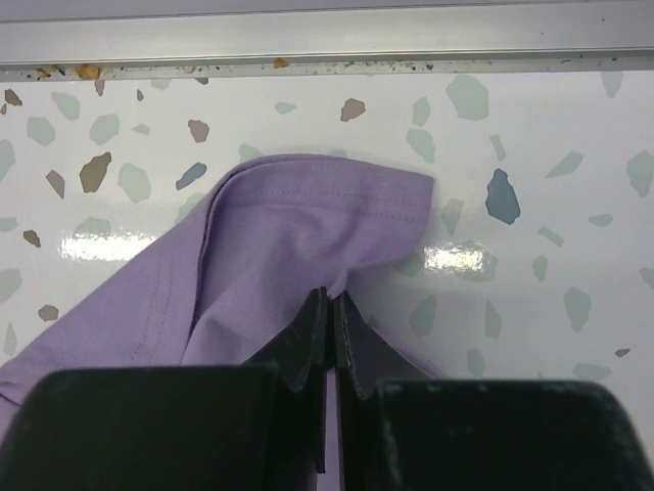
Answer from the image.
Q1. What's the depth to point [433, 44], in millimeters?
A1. 178

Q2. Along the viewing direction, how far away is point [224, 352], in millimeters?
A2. 159

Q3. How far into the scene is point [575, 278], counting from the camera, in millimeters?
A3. 156

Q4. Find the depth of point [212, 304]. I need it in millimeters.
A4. 161

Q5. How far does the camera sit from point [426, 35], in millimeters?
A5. 178

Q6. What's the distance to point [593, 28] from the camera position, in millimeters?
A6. 169

